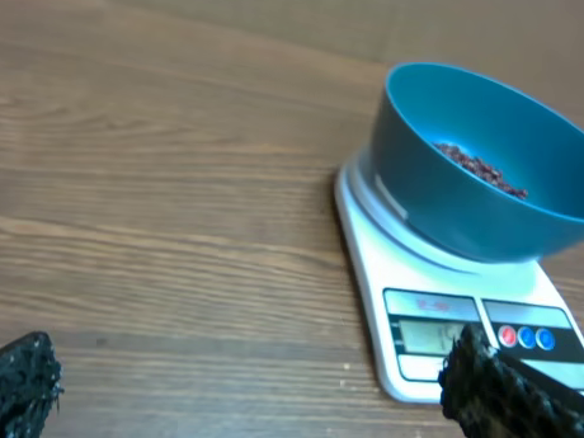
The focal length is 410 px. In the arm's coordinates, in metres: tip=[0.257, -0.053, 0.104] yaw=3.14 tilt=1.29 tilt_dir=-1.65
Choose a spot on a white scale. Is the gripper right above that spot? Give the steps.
White scale: pixel (432, 291)
Where the gripper would land: below the picture
Offset right in the picture: about 0.140 m
Offset up in the picture: about 0.111 m
Picture right, in the arm's axes = (cos(yaw), sin(yaw)) = (cos(3.14), sin(3.14)) = (-1.000, 0.002)
Picture up, in the arm's axes = (-sin(yaw), cos(yaw)) = (-0.002, -1.000)
Move = offset right * picture right + offset up * picture up = 0.140 * (-1.000, 0.002) + 0.111 * (-0.002, -1.000) = (-0.140, -0.111) m
Target = tip + move = (0.257, -0.053) + (-0.140, -0.111) = (0.117, -0.164) m
Length of the move = sqrt((-0.140)^2 + (-0.111)^2) = 0.179 m
Lined up (within 0.02 m)? 0.179 >= 0.02, so no
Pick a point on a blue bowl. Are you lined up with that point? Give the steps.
Blue bowl: pixel (446, 106)
Where the gripper would land: below the picture
Offset right in the picture: about 0.166 m
Offset up in the picture: about 0.257 m
Picture right, in the arm's axes = (cos(yaw), sin(yaw)) = (cos(3.14), sin(3.14)) = (-1.000, 0.002)
Picture up, in the arm's axes = (-sin(yaw), cos(yaw)) = (-0.002, -1.000)
Move = offset right * picture right + offset up * picture up = 0.166 * (-1.000, 0.002) + 0.257 * (-0.002, -1.000) = (-0.167, -0.257) m
Target = tip + move = (0.257, -0.053) + (-0.167, -0.257) = (0.090, -0.310) m
Length of the move = sqrt((-0.167)^2 + (-0.257)^2) = 0.306 m
Lined up (within 0.02 m)? 0.306 >= 0.02, so no
